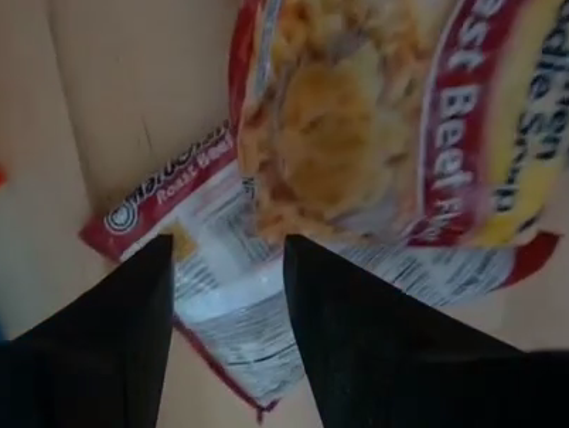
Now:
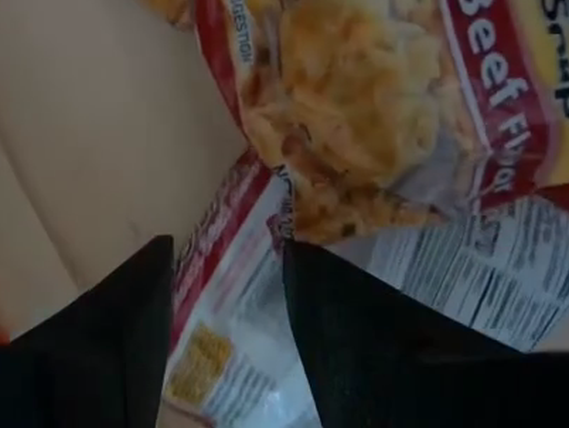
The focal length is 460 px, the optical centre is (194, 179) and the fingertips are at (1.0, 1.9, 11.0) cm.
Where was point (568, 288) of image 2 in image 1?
[462, 289]
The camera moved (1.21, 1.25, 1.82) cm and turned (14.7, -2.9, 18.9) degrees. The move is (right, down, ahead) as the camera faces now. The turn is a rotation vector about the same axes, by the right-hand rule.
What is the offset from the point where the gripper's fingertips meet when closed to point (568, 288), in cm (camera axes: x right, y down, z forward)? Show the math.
Same point in image 1: (462, 289)
Lens distortion: small
Without the rotation = (462, 289) rotated by (-14.7, 2.9, -18.9) degrees = (560, 316)
Shift in y = 316 - 288 = 28 px
Pixels from centre = 316 - 179 = 137 px
Depth = (focal length * move down - pixels from centre * move ahead) / shift = (460 * 1.25 - 137 * 1.82) / 28 = (575 - 249.34) / 28 = 325.66 / 28 = 11.6 cm
Right of the camera ≈ 9.6 cm
Down from the camera ≈ 2.8 cm
Offset = (right, down, depth) - fingertips = (9.6, 2.8, 11.6) - (1.0, 1.9, 11.0) = (8.6, 0.9, 0.6) cm
Would closing now pinch that exact spot? no
